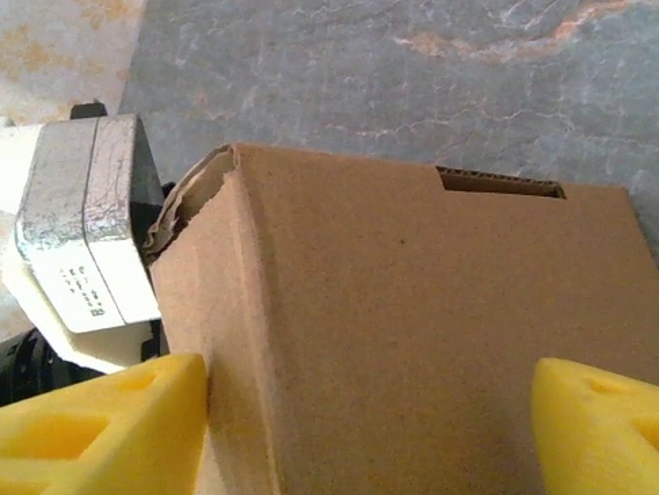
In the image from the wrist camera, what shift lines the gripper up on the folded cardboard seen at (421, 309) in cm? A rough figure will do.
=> 1 centimetre to the right; 1 centimetre up
